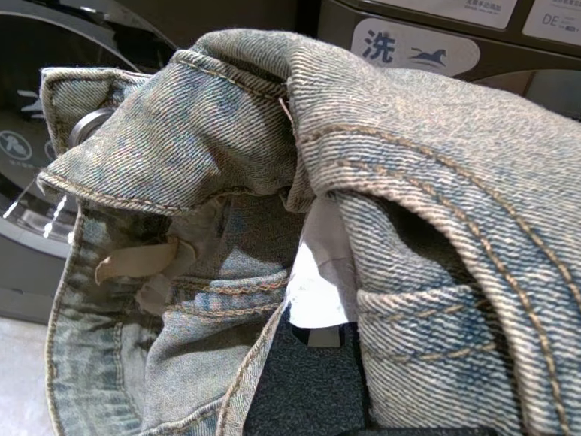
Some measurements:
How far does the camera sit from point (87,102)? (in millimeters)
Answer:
188 millimeters
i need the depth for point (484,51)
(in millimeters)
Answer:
541 millimeters
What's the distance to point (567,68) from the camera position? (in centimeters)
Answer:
53.5 centimeters
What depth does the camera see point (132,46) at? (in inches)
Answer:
25.3 inches
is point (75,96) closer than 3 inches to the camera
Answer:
no
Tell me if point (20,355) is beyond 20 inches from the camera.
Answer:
yes
